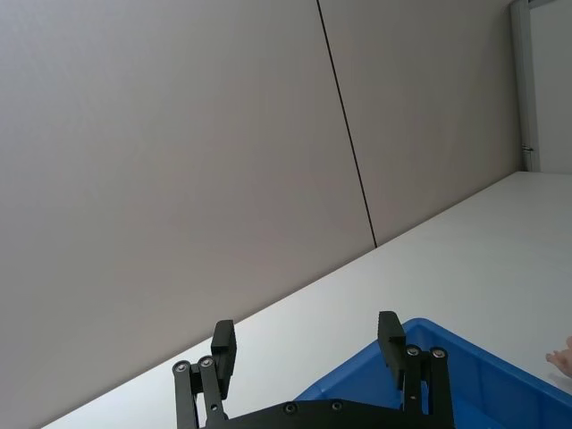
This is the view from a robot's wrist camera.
pixel (x=67, y=211) observed depth: 17.1 inches
less depth (pixel (x=136, y=293) vs pixel (x=281, y=209)): pixel (x=136, y=293)
estimated depth of pixel (x=130, y=326): 18.9 inches
Euclidean pixel (x=136, y=293)–pixel (x=346, y=82): 17.9 inches
